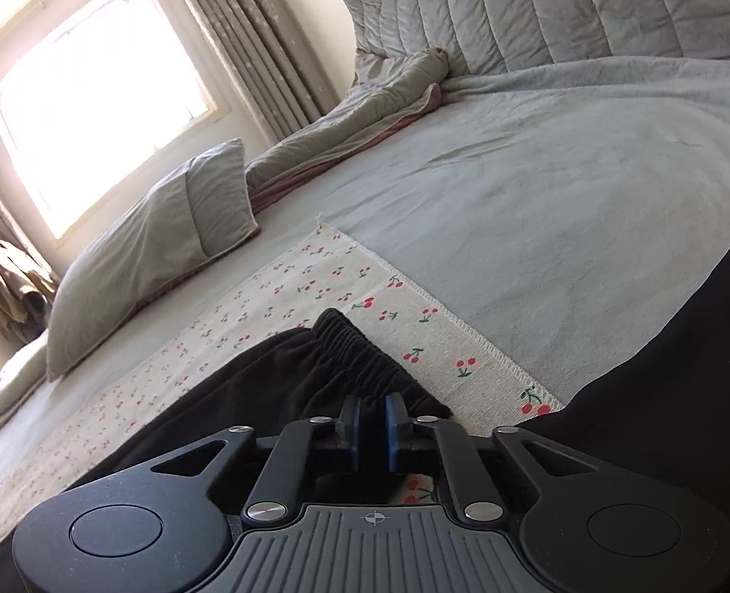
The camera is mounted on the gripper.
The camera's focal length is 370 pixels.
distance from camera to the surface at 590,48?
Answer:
438 mm.
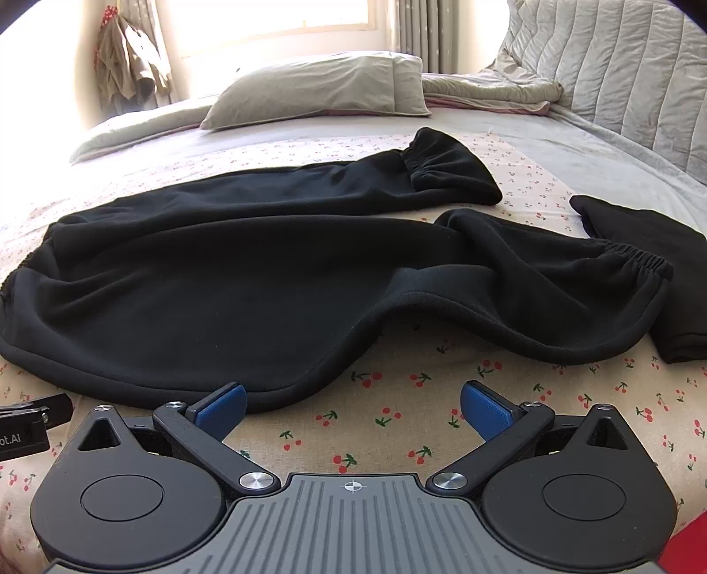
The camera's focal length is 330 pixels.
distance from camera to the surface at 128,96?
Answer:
1506 mm.
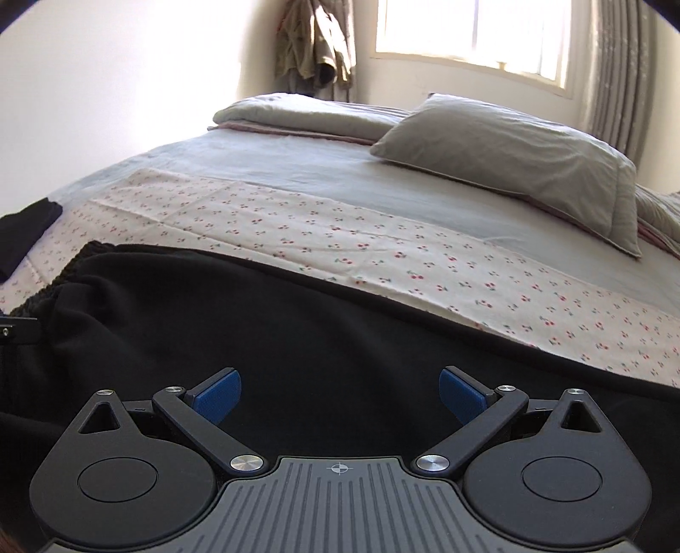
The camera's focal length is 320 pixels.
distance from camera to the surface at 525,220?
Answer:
498 mm.
